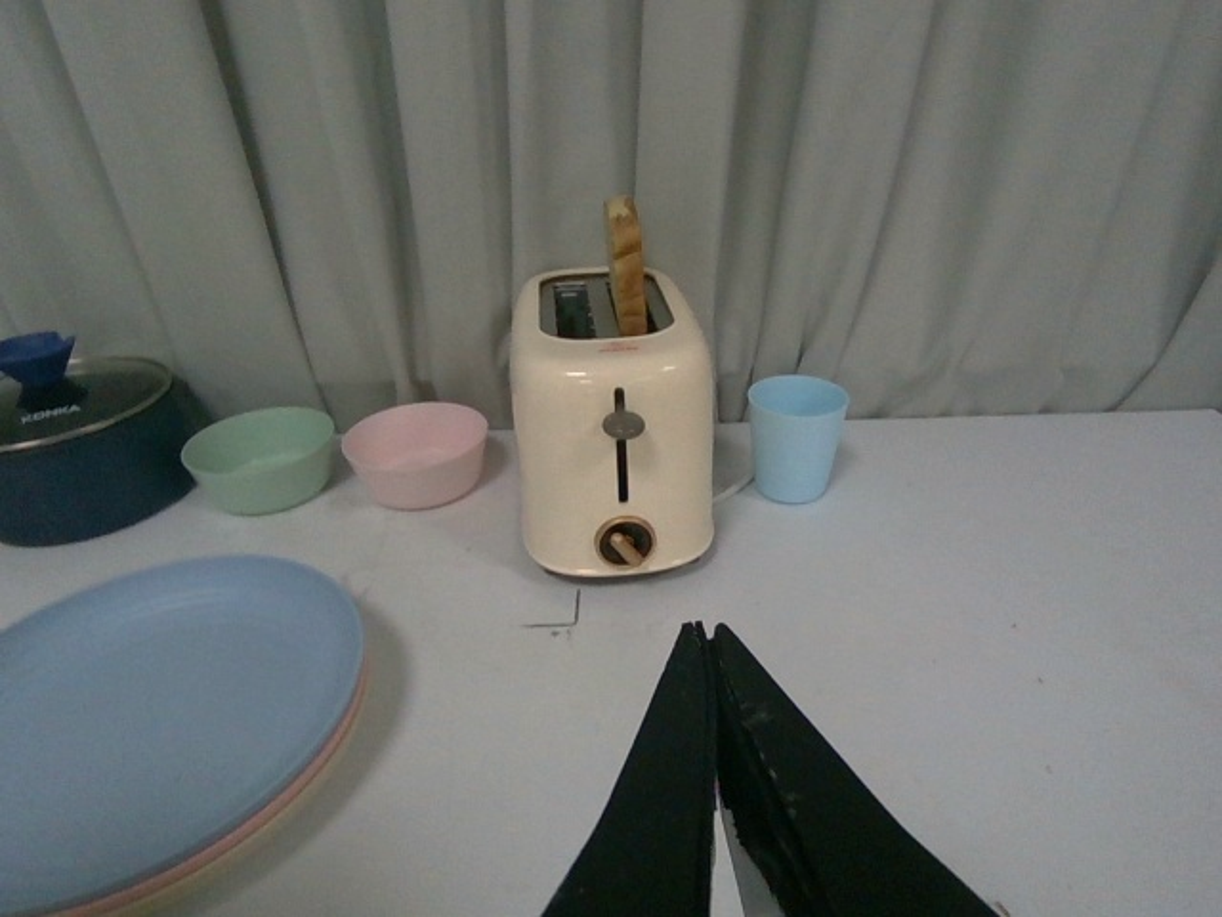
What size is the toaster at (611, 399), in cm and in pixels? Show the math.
True size ≈ 19.8 cm
Edges: (611, 300), (611, 575)
Size in pixels = 575 − 300 = 275 px
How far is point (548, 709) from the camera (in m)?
0.432
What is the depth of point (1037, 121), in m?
0.569
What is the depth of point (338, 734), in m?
0.382
